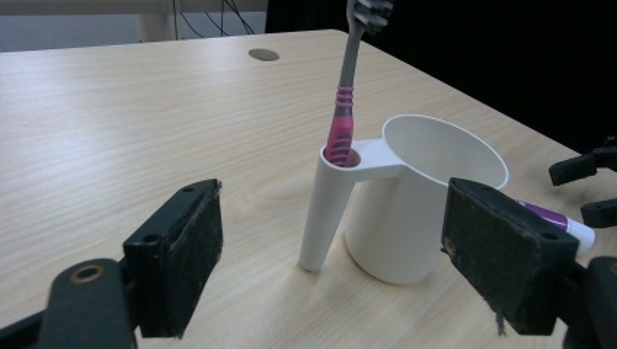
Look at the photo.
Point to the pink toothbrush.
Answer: column 345, row 102
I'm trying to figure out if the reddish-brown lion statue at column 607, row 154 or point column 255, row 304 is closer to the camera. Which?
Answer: No reddish-brown lion statue in view
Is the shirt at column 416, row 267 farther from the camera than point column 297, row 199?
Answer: No shirt in this image
